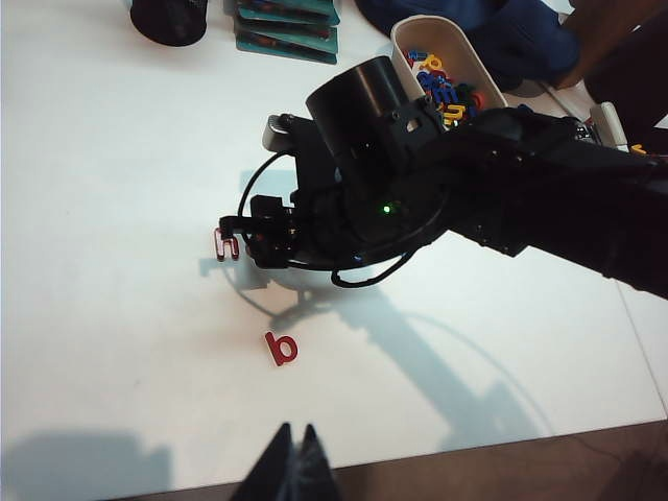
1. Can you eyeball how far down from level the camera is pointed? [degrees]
approx. 58°
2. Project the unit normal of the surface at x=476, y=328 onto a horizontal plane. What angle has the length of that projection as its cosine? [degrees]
approx. 90°
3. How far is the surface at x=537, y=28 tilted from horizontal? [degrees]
approx. 28°
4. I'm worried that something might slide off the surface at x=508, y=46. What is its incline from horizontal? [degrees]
approx. 81°
